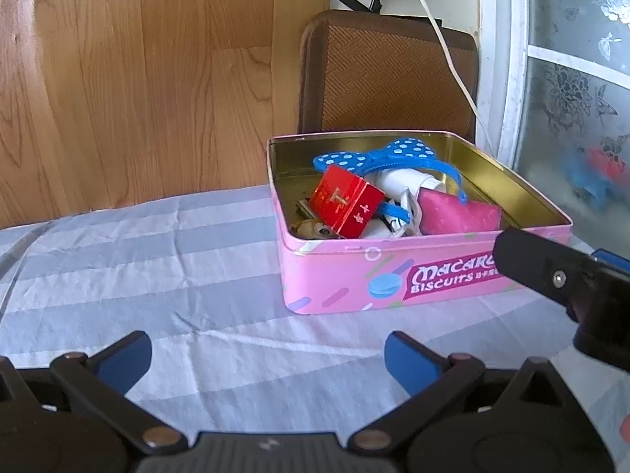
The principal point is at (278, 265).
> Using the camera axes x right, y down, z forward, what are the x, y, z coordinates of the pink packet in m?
(0.199, -0.036, 0.334)
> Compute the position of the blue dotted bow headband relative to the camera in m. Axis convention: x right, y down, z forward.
(0.148, -0.117, 0.417)
